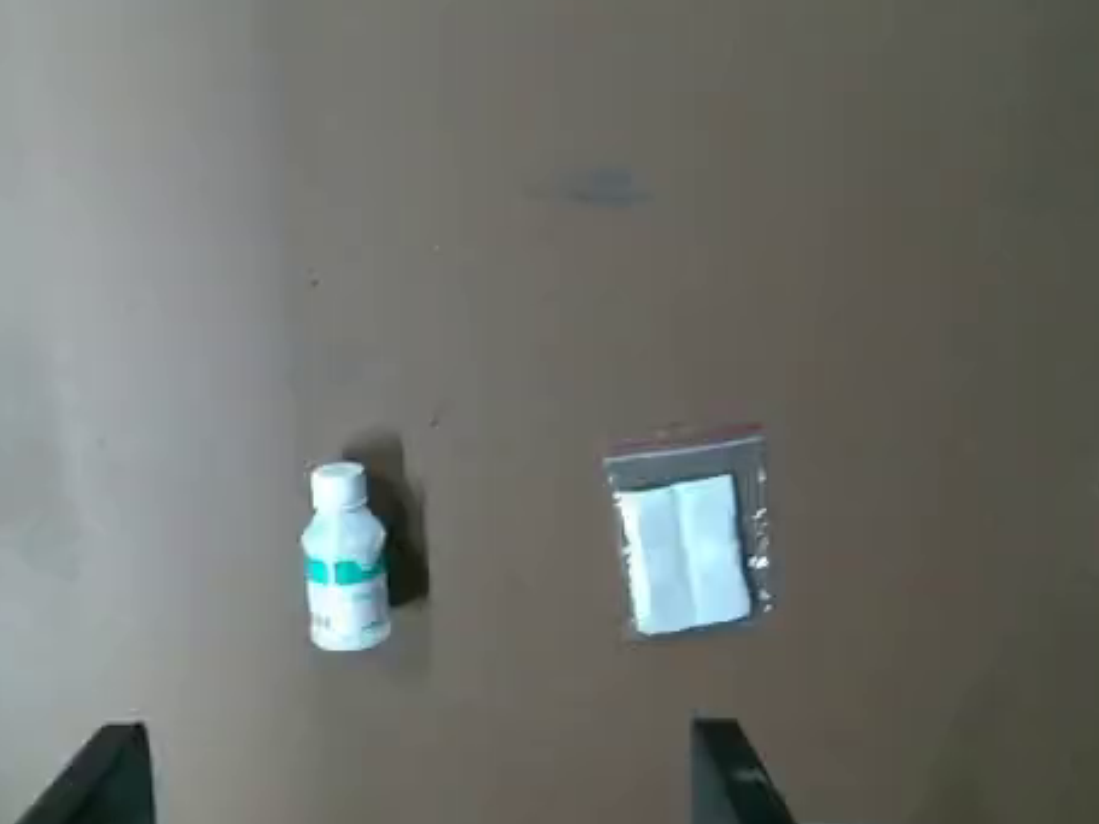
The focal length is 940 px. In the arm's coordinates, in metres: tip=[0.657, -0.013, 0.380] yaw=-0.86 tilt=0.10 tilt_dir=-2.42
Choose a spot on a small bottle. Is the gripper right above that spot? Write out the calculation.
Small bottle: pixel (345, 562)
Where the gripper would land: (466, 357)
Error right in the picture ~ -0.066 m
Error up in the picture ~ -0.104 m
Picture right, in the arm's axes = (cos(yaw), sin(yaw)) = (cos(-0.86), sin(-0.86)) = (0.652, -0.758)
Picture up, in the arm's axes = (-sin(yaw), cos(yaw)) = (0.758, 0.652)
Move = error right * picture right + error up * picture up = -0.066 * (0.652, -0.758) + (-0.104) * (0.758, 0.652) = (-0.122, -0.018) m
Target = tip + move = (0.657, -0.013) + (-0.122, -0.018) = (0.535, -0.031) m
Length of the move = sqrt((-0.122)**2 + (-0.018)**2) = 0.123 m
Lined up (within 0.02 m)? 0.123 >= 0.02, so no
